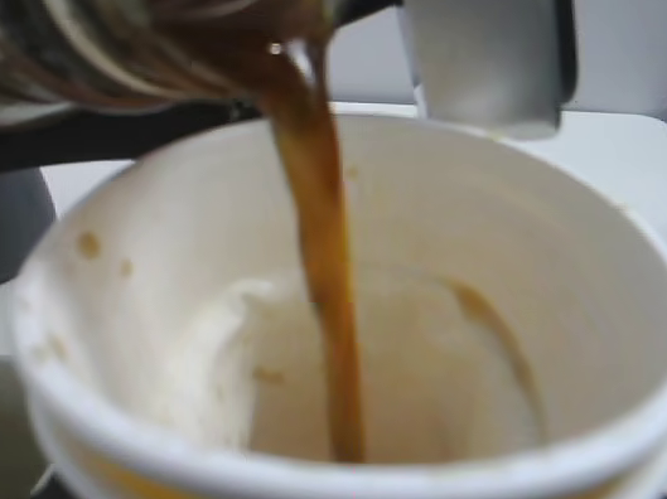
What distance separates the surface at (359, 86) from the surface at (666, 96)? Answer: 324 mm
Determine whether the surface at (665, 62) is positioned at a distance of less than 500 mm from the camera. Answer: No
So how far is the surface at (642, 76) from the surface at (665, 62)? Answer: 24 mm
